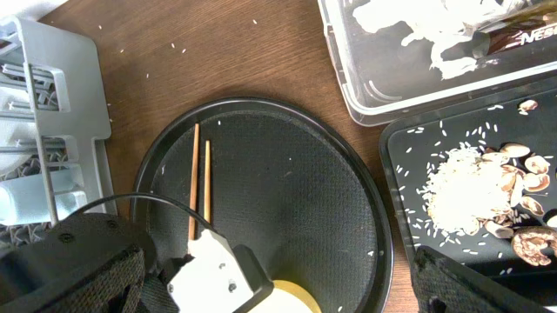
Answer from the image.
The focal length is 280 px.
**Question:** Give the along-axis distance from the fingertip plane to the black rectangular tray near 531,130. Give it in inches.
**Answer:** 7.1 inches

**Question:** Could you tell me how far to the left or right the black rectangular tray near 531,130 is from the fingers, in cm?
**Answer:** 24.1 centimeters to the right

